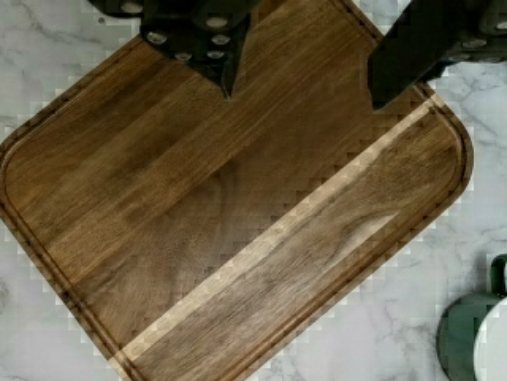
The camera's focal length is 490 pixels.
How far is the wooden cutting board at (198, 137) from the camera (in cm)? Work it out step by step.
True span: about 32.1 cm
Opposite edges: (124, 46), (334, 303)
Apparent span = sqrt((334 - 124)^2 + (303 - 46)^2) = 332 px
Distance = focal length * true span / apparent span = 490 * 32.1 / 332 = 47.4 cm
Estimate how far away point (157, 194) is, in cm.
46.3
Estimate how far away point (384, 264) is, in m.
0.464
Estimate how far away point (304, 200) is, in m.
0.464
